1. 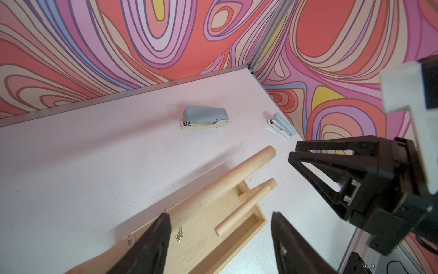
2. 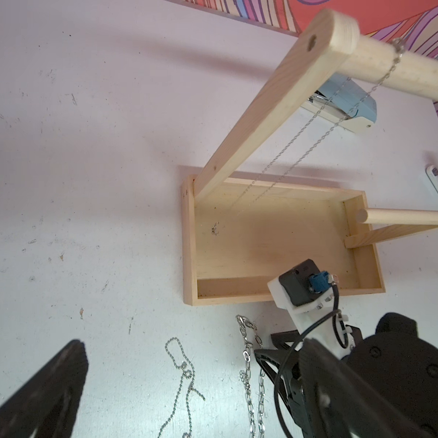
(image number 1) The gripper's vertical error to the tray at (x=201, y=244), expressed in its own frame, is 11 in down.
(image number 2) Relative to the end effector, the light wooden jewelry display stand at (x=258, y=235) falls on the right.
